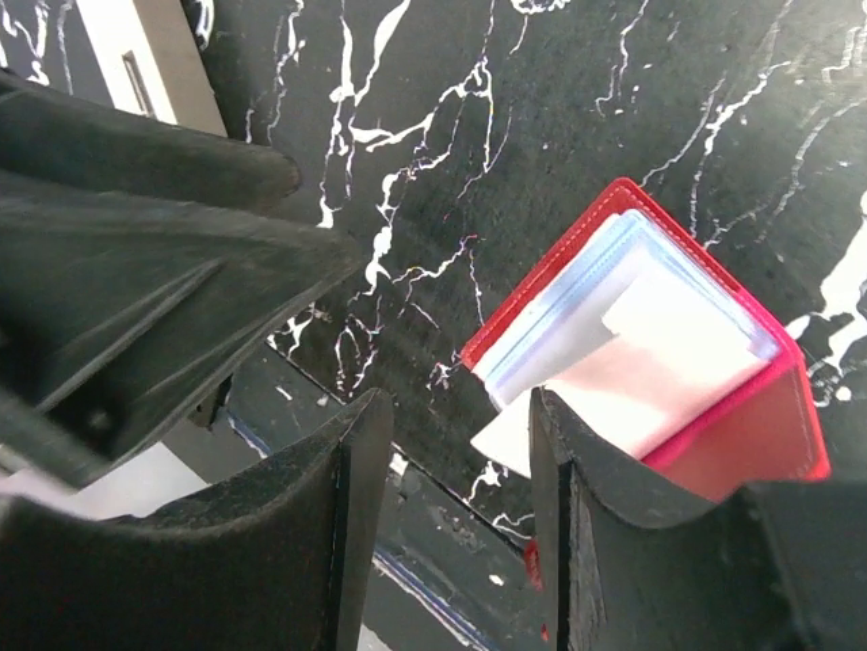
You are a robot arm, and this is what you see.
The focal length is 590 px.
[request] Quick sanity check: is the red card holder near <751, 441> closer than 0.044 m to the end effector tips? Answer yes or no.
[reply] no
